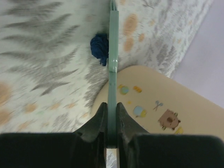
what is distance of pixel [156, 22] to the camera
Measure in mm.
Pixel [156, 22] sits about 332 millimetres away.
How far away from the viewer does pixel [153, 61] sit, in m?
Its depth is about 0.426 metres.
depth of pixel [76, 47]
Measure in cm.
I'd say 22.8 centimetres.
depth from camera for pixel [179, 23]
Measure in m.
Depth: 0.409 metres.
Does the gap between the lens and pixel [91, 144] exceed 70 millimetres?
No
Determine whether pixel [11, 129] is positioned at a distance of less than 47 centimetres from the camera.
Yes
